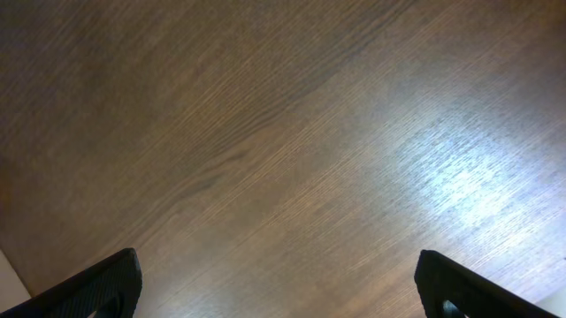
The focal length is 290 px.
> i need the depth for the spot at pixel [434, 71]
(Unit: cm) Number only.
27.4
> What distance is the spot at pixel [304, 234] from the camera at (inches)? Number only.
12.7
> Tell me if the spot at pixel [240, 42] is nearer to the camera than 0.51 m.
Yep
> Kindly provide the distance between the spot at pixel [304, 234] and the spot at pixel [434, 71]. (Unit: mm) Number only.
213
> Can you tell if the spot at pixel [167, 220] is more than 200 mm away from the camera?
Yep
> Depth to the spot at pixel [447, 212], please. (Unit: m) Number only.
0.315
